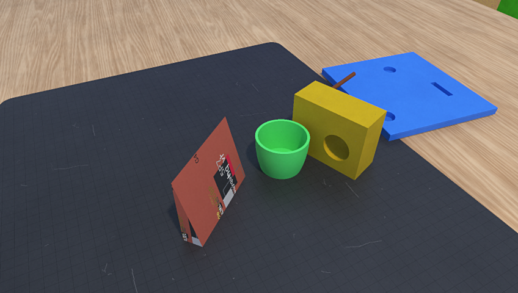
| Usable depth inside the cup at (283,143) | 3.4 centimeters |
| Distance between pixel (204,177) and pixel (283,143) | 11.7 centimeters |
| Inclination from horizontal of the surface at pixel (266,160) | 85° |
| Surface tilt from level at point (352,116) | 0° |
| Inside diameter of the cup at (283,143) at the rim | 4.8 centimeters |
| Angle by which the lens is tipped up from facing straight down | 49° |
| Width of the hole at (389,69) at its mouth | 1.8 centimeters |
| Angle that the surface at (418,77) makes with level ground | 0° |
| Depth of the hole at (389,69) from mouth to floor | 0.6 centimeters |
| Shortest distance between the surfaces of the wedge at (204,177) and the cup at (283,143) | 1.8 centimeters |
